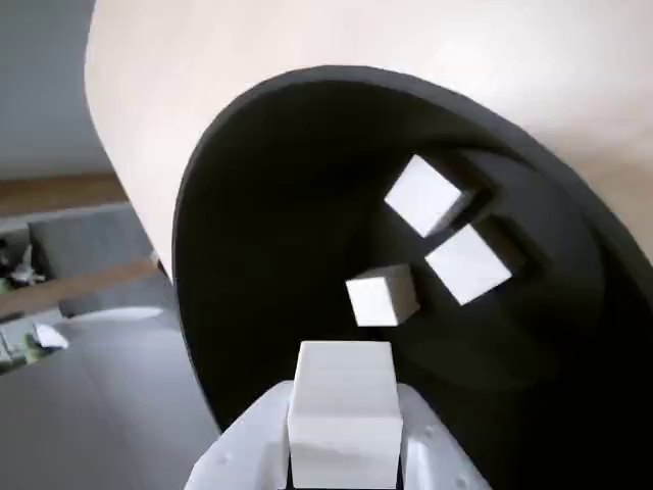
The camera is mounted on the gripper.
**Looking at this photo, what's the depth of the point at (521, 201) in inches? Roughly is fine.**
roughly 6 inches

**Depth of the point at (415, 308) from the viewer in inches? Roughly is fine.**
roughly 8 inches

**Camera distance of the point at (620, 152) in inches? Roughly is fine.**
roughly 5 inches

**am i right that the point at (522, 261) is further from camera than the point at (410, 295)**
nope

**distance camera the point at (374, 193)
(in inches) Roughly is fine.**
roughly 8 inches

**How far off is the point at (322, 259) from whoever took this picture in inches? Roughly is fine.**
roughly 9 inches

